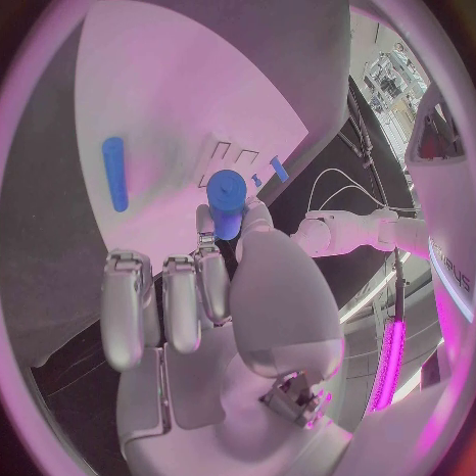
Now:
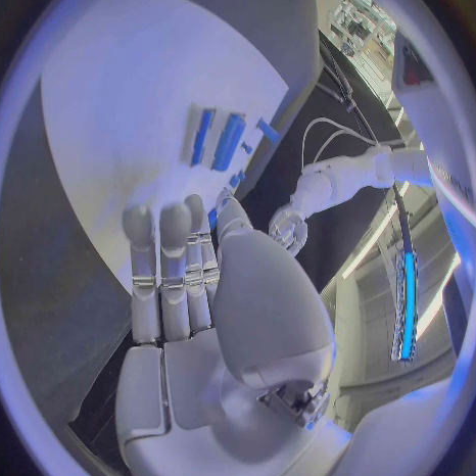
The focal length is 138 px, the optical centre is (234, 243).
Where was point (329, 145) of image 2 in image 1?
[338, 197]
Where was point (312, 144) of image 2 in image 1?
[320, 192]
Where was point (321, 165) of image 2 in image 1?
[325, 214]
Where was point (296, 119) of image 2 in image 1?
[311, 163]
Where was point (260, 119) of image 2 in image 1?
[275, 156]
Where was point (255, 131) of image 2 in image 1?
[268, 167]
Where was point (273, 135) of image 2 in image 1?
[283, 175]
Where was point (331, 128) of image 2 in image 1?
[343, 180]
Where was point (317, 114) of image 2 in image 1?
[332, 164]
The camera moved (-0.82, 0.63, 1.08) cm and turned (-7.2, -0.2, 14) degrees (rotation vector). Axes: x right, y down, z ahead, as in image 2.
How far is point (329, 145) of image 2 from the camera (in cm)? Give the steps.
In image 1: (338, 197)
Lens distortion: too large to triangulate
Depth ≈ 53.6 cm
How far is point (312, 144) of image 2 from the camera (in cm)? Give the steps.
In image 1: (320, 192)
Lens distortion: too large to triangulate
Depth ≈ 57.7 cm
